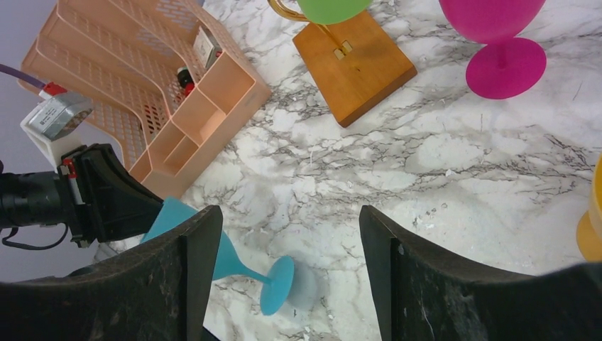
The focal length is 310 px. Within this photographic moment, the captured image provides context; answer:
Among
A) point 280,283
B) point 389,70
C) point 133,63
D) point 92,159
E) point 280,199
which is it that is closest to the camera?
point 92,159

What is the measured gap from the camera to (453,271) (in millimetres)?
68

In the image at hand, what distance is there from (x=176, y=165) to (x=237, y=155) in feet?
0.44

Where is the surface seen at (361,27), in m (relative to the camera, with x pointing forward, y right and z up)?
(0.449, 0.087, 0.213)

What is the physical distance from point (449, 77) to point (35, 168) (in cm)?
81.3

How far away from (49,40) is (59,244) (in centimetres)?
45.3

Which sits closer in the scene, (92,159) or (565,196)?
(565,196)

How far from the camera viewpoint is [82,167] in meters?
0.31

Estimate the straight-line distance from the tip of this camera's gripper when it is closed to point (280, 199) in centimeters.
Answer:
32.4

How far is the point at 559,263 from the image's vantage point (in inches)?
10.36

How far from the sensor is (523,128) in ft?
1.01

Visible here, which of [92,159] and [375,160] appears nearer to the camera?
[92,159]

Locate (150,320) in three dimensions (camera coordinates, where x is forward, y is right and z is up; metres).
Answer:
(0.079, -0.039, -0.038)

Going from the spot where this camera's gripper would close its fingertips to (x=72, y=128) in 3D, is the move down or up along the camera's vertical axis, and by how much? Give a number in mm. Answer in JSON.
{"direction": "up", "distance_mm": 61}

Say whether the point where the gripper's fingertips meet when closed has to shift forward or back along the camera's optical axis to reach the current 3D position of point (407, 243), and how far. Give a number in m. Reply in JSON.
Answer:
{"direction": "back", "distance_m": 0.056}

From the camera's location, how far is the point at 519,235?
28.6 centimetres

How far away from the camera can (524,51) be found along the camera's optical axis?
12.84 inches

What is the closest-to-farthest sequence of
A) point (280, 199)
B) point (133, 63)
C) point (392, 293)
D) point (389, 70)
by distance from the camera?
point (392, 293) → point (389, 70) → point (280, 199) → point (133, 63)

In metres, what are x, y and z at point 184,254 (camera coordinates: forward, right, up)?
(0.101, -0.039, -0.027)

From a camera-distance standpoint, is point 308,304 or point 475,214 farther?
point 308,304

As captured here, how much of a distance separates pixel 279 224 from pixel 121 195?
0.698 feet

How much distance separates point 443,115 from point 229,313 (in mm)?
409

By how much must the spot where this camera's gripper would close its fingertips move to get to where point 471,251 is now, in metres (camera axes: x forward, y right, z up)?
(0.156, 0.173, -0.060)

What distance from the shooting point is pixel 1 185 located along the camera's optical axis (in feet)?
0.98

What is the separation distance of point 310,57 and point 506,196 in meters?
0.34

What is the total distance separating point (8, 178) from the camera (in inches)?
12.08

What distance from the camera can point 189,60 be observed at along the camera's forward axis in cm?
62.3
